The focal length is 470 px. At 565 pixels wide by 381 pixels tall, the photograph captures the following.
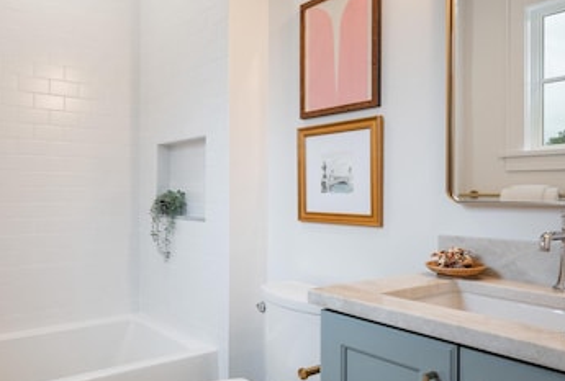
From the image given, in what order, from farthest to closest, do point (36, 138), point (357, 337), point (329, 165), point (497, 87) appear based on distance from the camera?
point (36, 138) → point (329, 165) → point (497, 87) → point (357, 337)

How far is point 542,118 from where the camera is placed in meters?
1.43

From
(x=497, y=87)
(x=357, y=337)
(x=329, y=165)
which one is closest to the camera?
(x=357, y=337)

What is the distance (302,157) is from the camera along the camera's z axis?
208cm

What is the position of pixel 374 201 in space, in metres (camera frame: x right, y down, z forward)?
(0.32, 0.04, 1.82)

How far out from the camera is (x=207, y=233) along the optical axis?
7.45 feet

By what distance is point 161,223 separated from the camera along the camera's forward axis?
261 cm

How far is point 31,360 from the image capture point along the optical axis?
2317mm

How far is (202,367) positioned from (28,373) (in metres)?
0.99

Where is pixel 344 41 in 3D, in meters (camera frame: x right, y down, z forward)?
(0.22, -0.58, 1.91)

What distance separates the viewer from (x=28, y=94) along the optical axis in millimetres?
2392

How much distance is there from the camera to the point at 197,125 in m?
2.33

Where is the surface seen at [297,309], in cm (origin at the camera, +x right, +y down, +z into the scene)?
(4, 43, 174)

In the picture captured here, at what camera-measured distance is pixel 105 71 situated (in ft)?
8.80

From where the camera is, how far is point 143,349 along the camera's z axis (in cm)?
254

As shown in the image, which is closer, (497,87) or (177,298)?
(497,87)

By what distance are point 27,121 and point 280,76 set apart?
1394 mm

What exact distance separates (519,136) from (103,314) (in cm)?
227

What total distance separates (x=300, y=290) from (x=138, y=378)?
0.79m

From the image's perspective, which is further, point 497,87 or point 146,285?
point 146,285

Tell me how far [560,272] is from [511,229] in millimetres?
190

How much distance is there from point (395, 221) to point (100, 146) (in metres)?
1.77
